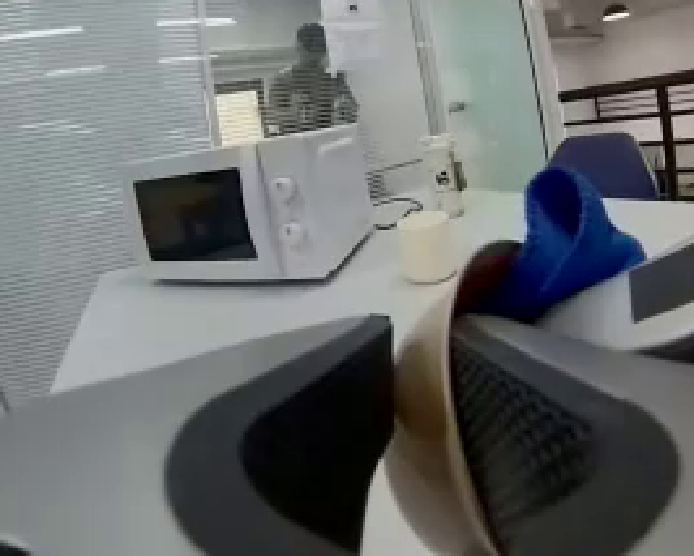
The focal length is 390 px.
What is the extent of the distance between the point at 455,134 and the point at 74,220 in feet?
6.09

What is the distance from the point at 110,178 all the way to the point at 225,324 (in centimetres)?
107.3

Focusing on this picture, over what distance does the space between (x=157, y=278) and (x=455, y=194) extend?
65.7cm

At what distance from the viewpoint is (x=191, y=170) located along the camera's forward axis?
681 mm

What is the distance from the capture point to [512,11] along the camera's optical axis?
6.651 feet

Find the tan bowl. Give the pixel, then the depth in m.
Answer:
(431, 468), 0.116 m

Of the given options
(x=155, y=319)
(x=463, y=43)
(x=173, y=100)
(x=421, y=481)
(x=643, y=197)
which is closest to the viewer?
(x=421, y=481)

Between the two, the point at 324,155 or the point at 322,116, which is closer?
the point at 324,155

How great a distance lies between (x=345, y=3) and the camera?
4.951ft

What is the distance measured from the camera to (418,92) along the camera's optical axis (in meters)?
1.81

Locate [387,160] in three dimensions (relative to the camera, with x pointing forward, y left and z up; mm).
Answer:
(1819, -190, 550)

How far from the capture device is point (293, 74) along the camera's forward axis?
150.7 cm

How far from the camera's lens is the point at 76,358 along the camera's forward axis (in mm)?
554

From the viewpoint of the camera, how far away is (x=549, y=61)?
7.051ft

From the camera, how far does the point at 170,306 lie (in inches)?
27.60

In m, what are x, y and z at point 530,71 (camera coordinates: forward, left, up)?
(2.194, -1.247, 1.314)

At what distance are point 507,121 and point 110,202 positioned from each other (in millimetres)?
2184

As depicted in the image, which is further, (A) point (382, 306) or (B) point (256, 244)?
(B) point (256, 244)
